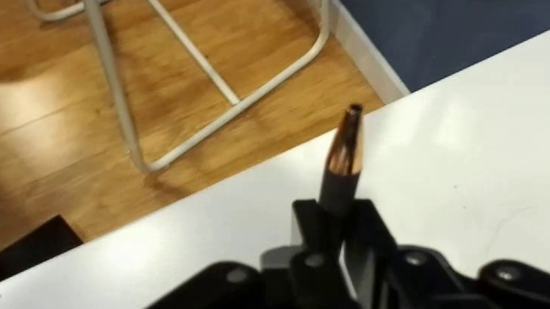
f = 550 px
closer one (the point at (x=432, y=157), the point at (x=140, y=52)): the point at (x=432, y=157)
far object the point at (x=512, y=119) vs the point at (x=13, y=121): the point at (x=13, y=121)
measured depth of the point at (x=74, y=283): 10.3 inches
